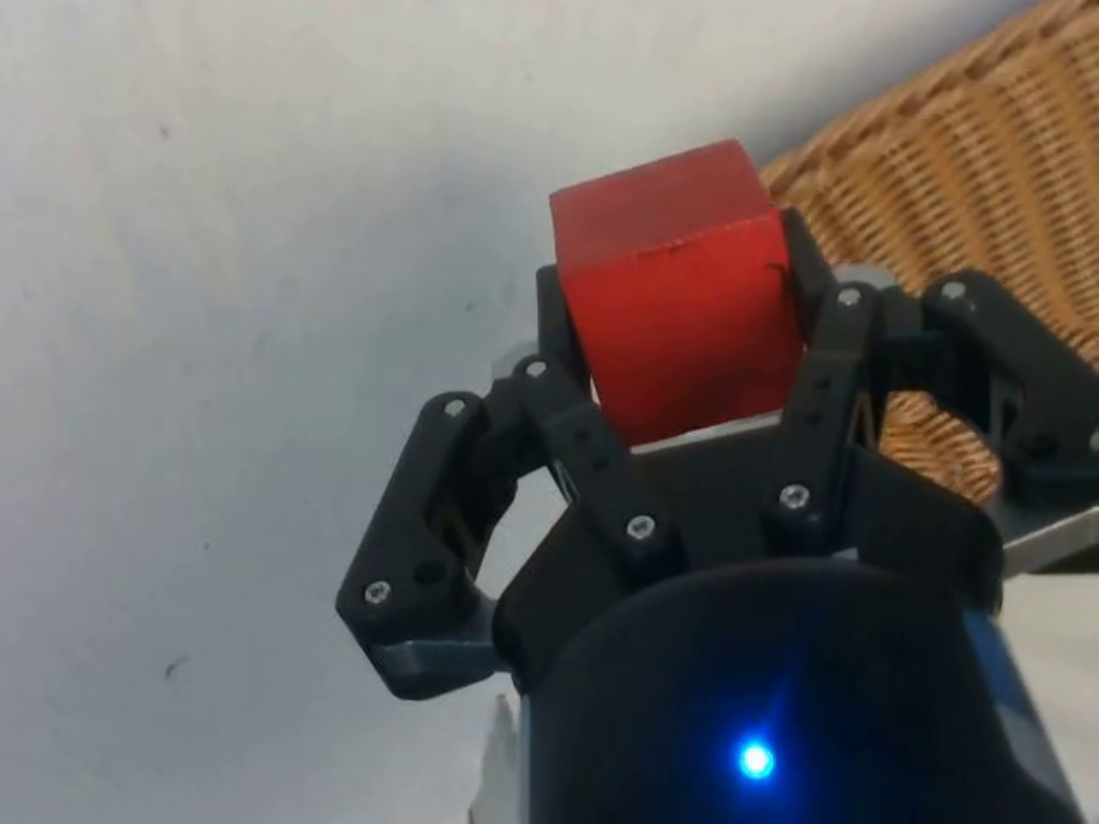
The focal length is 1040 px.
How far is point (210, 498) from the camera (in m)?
0.43
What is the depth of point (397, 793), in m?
0.54
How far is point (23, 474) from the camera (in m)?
0.42
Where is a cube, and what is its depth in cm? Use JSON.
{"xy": [673, 273], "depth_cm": 19.7}
